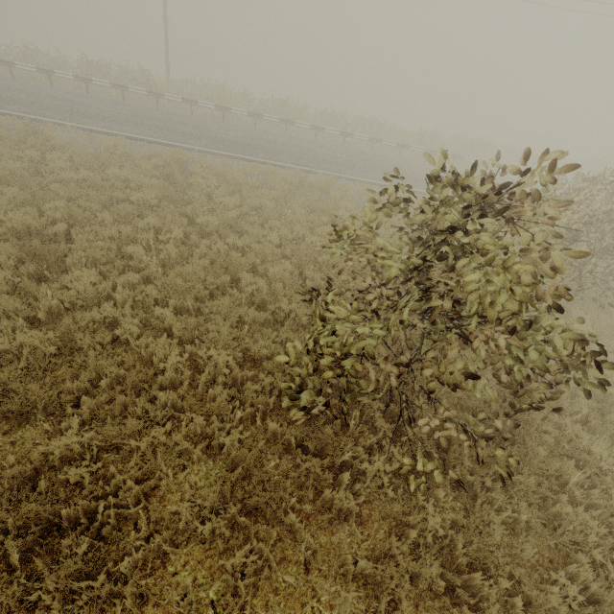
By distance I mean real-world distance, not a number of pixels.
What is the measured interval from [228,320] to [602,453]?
21.2 ft

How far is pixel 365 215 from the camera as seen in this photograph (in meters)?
4.03

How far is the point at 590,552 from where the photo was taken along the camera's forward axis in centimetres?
366

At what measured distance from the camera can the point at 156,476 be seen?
3.54m

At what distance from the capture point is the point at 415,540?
3.75 m

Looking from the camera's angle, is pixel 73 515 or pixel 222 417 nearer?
pixel 73 515

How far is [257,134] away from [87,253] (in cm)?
1478

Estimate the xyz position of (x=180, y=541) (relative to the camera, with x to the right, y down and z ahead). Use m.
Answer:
(-1.37, 2.54, 3.33)

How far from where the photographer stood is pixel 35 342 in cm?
426

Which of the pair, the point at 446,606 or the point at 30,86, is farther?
the point at 30,86

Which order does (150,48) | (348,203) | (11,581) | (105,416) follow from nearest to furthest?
(11,581) → (105,416) → (348,203) → (150,48)

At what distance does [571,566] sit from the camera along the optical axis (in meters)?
3.59

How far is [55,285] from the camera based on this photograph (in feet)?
18.7

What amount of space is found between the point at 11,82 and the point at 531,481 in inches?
1053

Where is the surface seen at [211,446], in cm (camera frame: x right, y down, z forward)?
(-130, 190, 417)

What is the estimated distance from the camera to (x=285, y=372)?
14.8ft

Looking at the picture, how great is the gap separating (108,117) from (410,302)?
58.9ft

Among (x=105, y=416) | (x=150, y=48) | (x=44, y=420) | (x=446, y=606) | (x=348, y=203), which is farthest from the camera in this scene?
(x=150, y=48)

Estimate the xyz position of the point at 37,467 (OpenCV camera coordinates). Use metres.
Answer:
(-3.05, 1.82, 3.47)

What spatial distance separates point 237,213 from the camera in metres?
9.02

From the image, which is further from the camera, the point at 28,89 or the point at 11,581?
the point at 28,89

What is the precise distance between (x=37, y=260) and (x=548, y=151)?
26.6 ft
